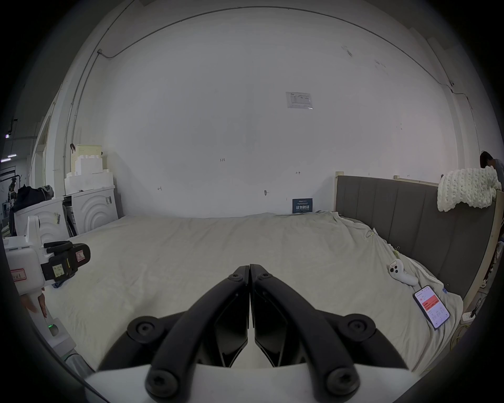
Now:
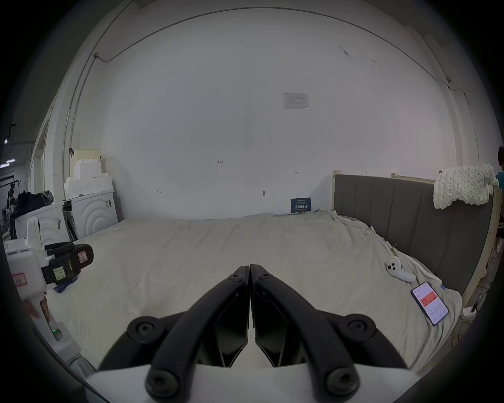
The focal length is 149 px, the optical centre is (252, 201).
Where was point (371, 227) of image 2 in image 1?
[373, 229]
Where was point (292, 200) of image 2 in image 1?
[294, 200]
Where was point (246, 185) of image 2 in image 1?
[248, 184]
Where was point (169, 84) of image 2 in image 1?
[172, 81]
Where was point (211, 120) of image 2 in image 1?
[214, 118]
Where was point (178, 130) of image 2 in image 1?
[180, 127]
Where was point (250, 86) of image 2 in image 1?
[253, 85]
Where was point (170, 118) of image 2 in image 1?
[173, 115]
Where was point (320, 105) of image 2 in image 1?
[324, 106]
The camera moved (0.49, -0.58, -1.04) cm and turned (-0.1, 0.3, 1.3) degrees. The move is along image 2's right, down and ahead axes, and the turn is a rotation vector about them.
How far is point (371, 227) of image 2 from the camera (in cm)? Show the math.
Same point in image 1: (373, 229)
Lens distortion: too large to triangulate
Depth by eye ≈ 60.6 cm
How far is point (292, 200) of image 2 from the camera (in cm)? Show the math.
Same point in image 1: (294, 200)
Lens distortion: small
With the camera's turn undone = (294, 200) rotated by (0.1, -0.3, -1.3) degrees = (293, 199)
Shift in x = 293 - 292 = 1 px, too small to triangulate
Depth by eye ≈ 121.9 cm
